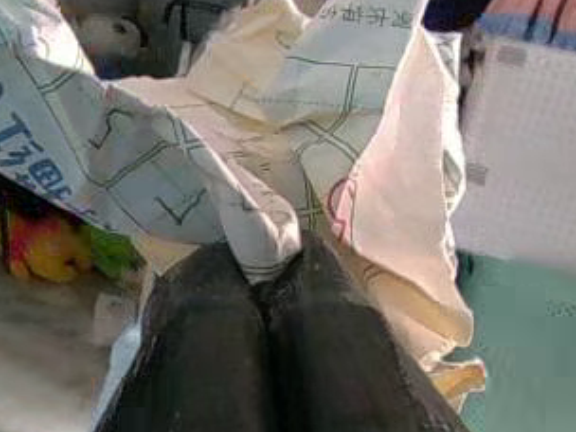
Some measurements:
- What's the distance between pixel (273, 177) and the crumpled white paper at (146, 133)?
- 0.023 meters
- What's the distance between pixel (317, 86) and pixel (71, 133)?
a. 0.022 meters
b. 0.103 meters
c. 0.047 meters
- c
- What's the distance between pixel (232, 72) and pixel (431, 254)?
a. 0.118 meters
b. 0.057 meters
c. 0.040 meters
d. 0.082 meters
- b
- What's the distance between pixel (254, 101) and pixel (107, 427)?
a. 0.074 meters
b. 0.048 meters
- a
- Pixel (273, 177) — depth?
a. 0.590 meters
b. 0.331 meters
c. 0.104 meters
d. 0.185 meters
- c
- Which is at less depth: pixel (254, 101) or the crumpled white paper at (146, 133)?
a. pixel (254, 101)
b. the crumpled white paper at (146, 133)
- b
